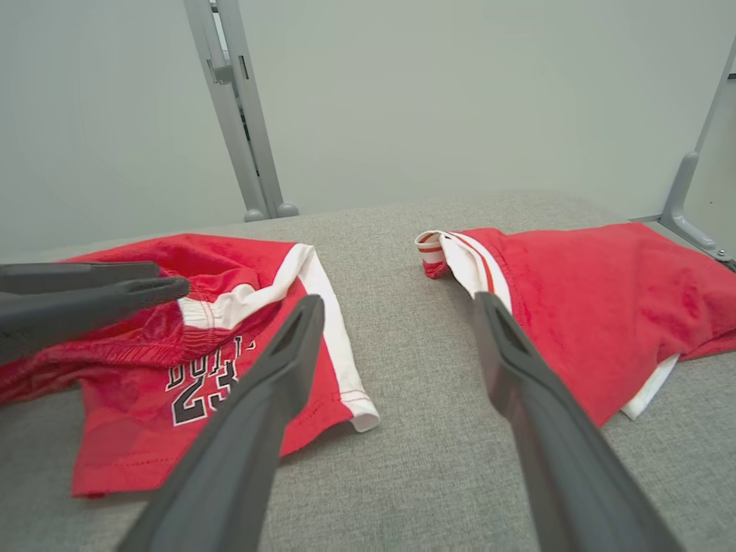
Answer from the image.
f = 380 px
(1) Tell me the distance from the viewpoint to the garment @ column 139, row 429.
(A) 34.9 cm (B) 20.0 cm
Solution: B
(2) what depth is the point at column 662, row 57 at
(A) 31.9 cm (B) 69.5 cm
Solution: B
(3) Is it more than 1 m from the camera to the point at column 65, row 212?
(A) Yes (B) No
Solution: B
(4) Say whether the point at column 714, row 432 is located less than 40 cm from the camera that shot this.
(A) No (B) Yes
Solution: B
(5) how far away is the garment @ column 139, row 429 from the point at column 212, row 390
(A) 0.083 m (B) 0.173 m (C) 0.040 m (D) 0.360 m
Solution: C
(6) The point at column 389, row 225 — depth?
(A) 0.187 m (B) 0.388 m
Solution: B
